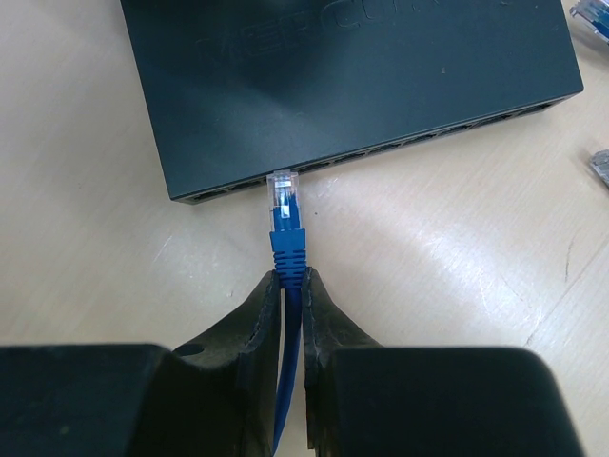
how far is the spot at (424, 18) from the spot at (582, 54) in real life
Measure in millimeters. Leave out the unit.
80
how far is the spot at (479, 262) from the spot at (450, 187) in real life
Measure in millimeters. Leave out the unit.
35
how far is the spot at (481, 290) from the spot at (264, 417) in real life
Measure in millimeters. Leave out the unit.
113
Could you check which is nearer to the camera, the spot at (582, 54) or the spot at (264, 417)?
spot at (264, 417)
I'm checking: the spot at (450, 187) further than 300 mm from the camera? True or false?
False
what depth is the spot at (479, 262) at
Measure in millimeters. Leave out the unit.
163
